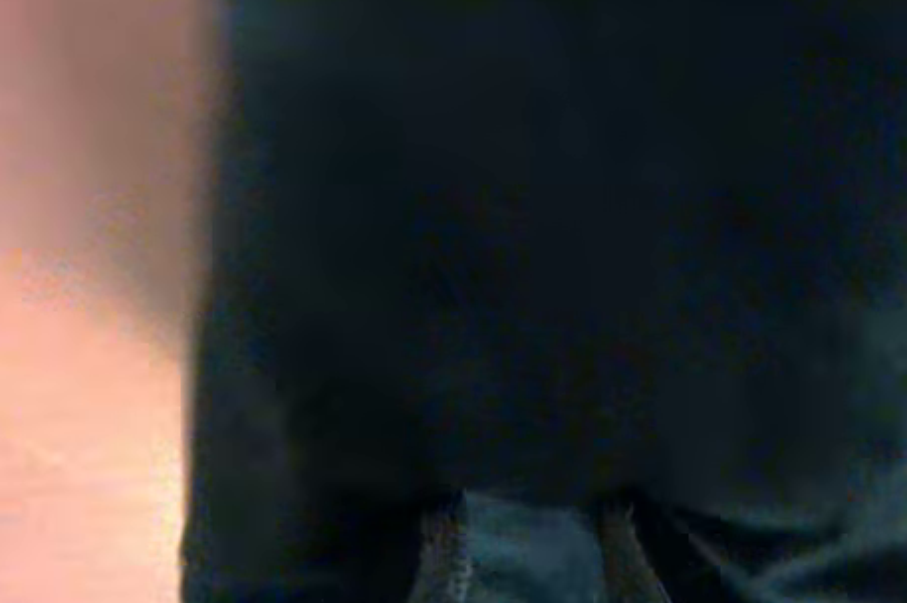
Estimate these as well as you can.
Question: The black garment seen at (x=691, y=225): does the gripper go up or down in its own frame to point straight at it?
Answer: up

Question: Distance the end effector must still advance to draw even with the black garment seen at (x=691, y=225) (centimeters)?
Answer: ~1.3 centimeters

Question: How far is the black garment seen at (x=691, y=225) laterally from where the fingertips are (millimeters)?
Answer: right by 23 millimeters

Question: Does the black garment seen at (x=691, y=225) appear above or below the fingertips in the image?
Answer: above

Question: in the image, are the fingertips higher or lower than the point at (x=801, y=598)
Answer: higher

